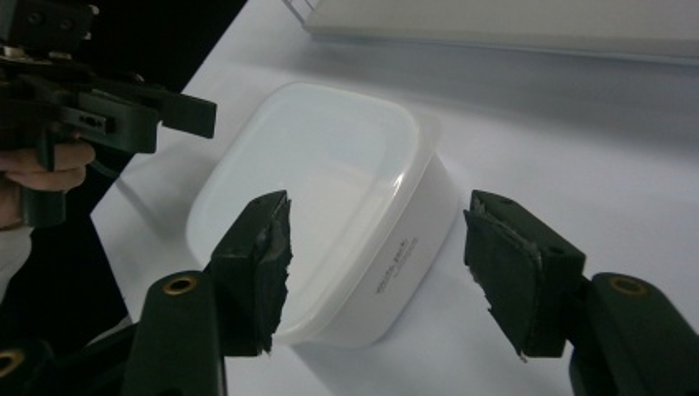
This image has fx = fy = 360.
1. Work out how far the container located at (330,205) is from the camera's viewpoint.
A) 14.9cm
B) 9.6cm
A)
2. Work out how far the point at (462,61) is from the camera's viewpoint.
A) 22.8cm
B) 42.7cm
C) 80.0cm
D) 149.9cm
A)
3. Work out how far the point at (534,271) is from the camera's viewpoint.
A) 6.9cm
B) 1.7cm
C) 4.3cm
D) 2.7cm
A)
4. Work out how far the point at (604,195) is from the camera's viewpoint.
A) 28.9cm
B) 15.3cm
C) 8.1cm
B)
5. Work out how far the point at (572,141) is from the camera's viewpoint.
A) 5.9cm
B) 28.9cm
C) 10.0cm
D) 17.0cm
D)
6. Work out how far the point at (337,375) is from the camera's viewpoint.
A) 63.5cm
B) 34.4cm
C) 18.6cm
C)
